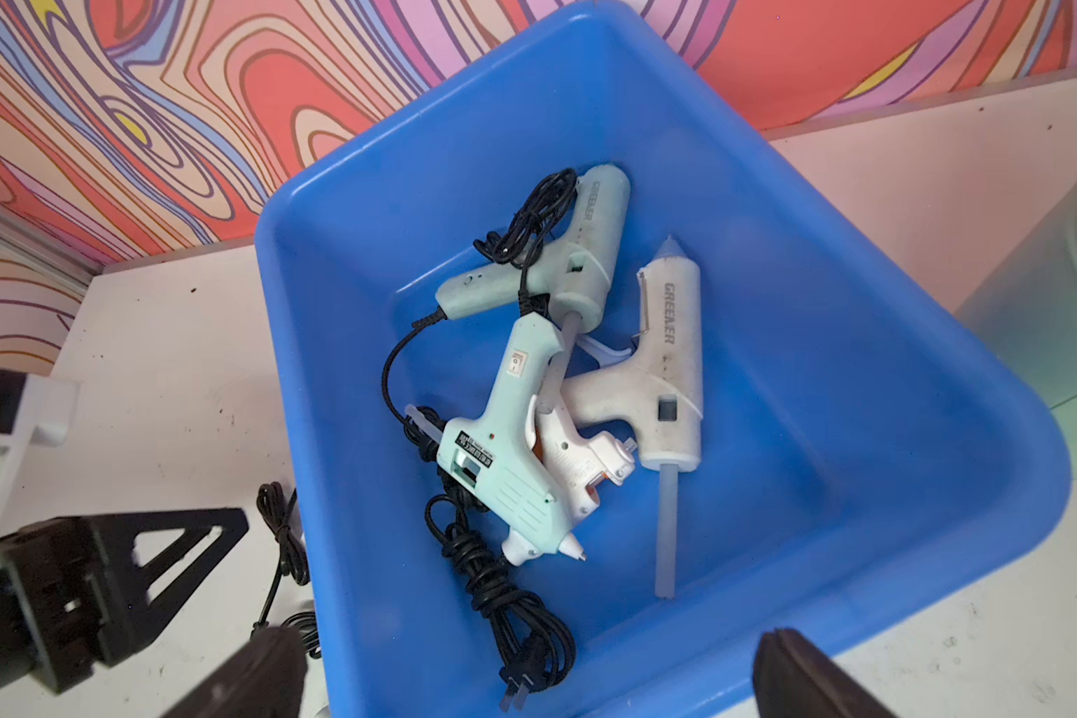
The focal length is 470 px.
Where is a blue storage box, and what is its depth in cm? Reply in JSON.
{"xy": [889, 399], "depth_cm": 22.6}
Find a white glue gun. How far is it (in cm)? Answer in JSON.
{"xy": [646, 391], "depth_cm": 31.2}
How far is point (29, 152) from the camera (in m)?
0.499
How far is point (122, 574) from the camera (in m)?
0.235
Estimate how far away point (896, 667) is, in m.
0.258
